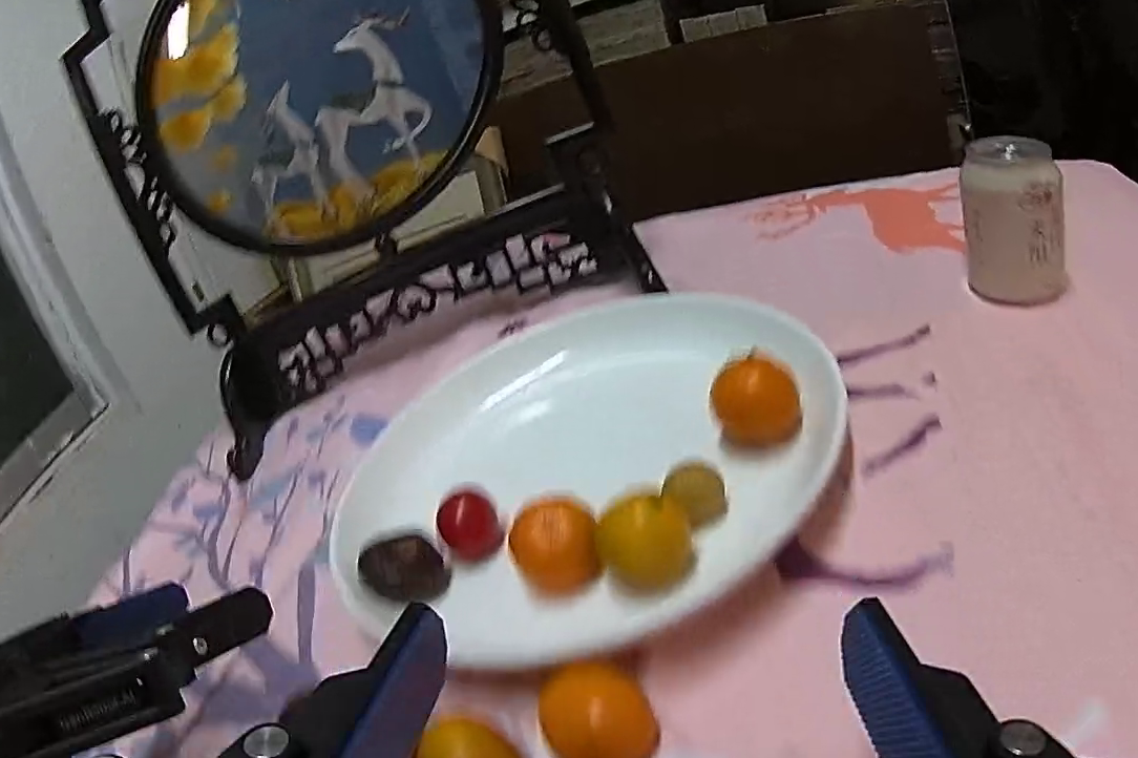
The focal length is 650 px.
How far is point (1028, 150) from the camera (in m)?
0.30
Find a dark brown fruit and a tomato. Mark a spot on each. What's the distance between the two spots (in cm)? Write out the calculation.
Dark brown fruit: pixel (403, 569), depth ≈ 26.5 cm
Tomato: pixel (467, 521), depth ≈ 28.1 cm
Difference across the image ≈ 3.3 cm
Depth difference = 28.1 - 26.5 = 1.6 cm
Total distance = √(difference across the image² + depth difference²) = √(3.3² + 1.6²) = 3.7 cm
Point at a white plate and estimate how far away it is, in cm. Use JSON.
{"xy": [590, 403], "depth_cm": 37.0}
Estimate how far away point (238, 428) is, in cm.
47.4
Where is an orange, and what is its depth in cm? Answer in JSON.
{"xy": [595, 711], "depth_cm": 18.7}
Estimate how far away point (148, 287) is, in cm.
105.8
